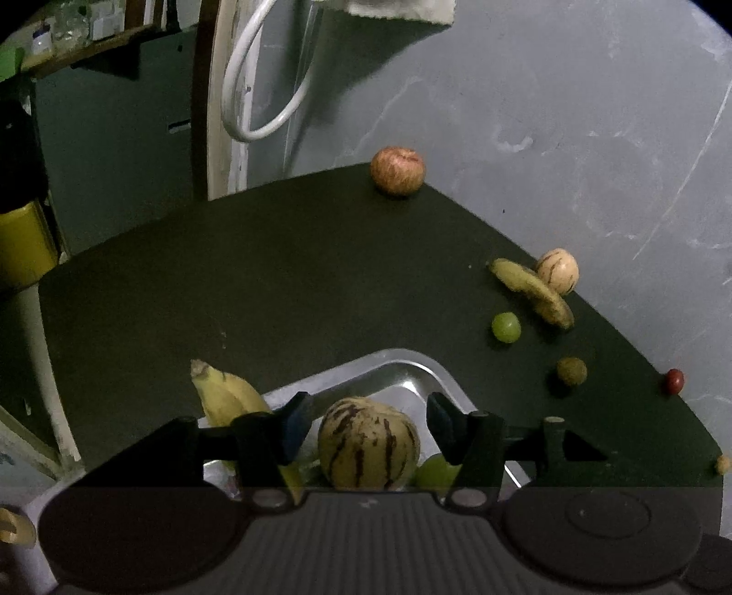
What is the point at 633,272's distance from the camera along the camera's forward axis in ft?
1.029

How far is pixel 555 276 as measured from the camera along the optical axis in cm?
32.6

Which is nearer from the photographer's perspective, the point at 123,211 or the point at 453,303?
the point at 453,303

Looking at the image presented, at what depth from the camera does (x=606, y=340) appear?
32.9 cm

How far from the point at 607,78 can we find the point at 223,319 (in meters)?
0.443

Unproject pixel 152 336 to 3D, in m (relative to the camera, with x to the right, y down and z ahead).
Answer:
(-0.151, 0.013, 0.199)

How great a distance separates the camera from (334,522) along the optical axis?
0.054 m

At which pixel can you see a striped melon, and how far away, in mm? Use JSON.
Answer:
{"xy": [368, 443], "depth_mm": 140}

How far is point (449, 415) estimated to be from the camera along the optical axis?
0.398ft

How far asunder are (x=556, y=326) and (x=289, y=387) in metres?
0.272

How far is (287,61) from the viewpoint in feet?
1.519

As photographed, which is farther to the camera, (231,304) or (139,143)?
(139,143)

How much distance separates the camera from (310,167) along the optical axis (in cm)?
60.3

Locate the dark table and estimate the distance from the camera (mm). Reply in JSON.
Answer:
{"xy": [274, 274], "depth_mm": 265}

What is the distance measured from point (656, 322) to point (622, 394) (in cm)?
12.4

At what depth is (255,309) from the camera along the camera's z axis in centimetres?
23.8

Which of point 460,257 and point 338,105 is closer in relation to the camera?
point 460,257

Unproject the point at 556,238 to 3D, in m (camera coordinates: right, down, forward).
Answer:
(0.230, -0.098, 0.370)
